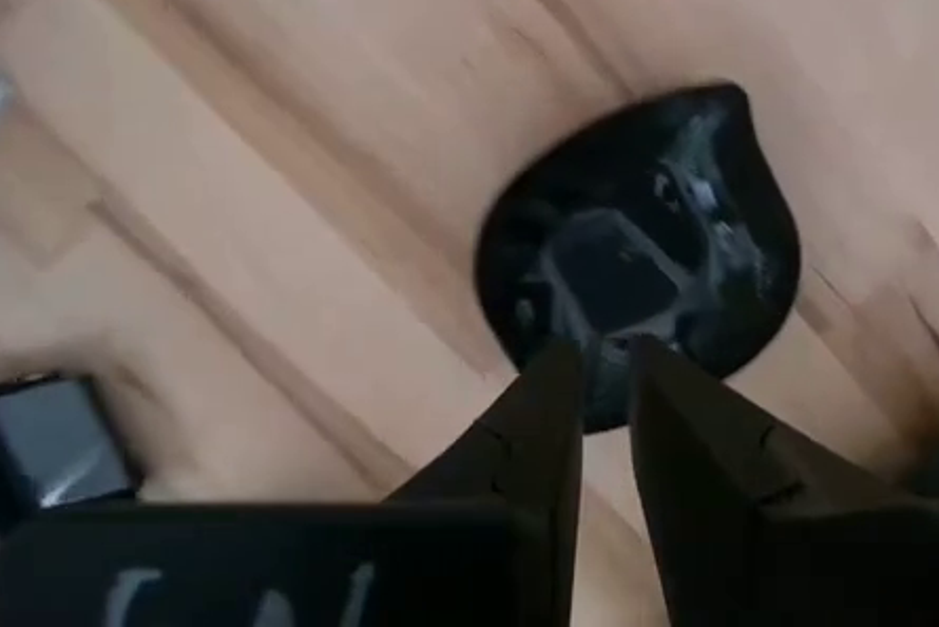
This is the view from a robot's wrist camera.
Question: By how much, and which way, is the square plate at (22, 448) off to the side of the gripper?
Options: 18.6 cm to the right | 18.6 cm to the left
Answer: 18.6 cm to the left

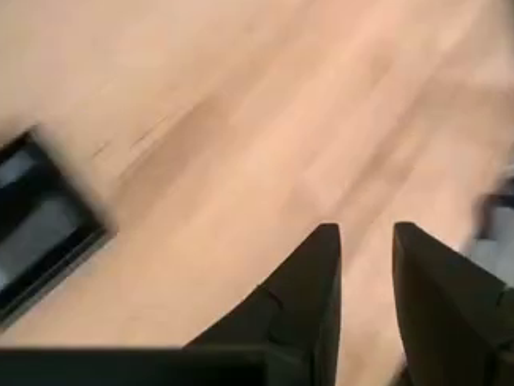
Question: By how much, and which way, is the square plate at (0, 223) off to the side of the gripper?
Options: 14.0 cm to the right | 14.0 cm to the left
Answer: 14.0 cm to the left

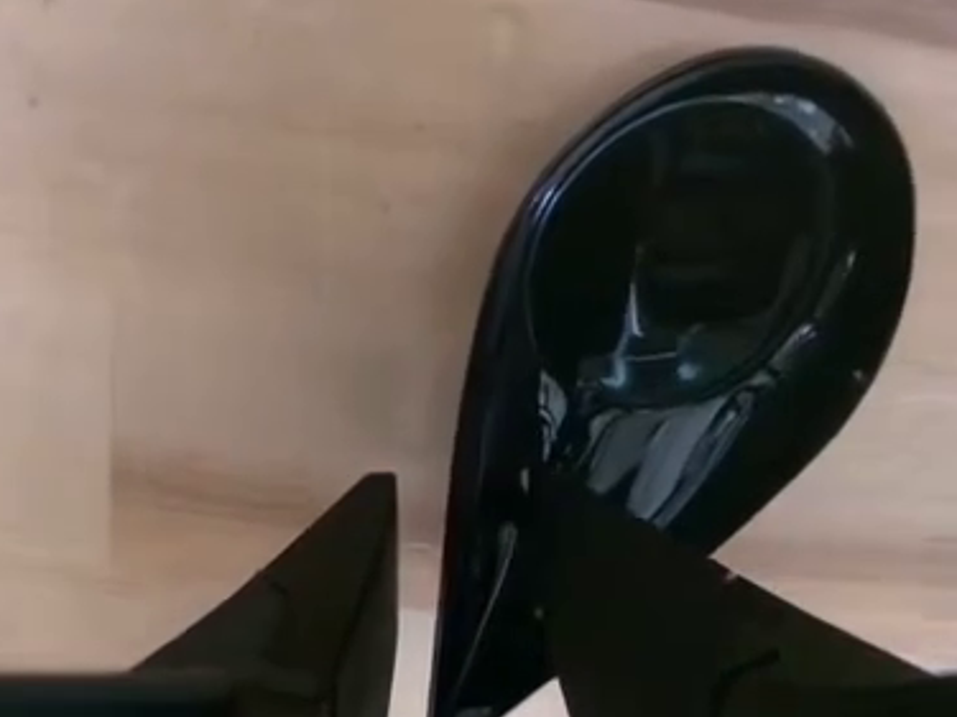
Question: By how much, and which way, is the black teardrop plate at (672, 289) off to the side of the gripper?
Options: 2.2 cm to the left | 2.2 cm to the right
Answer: 2.2 cm to the right

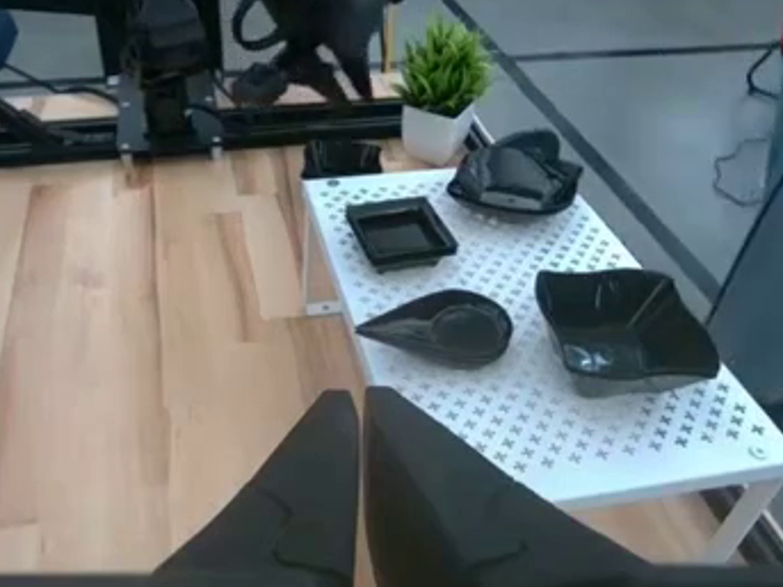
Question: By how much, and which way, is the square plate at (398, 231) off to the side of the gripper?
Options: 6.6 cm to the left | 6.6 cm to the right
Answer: 6.6 cm to the right

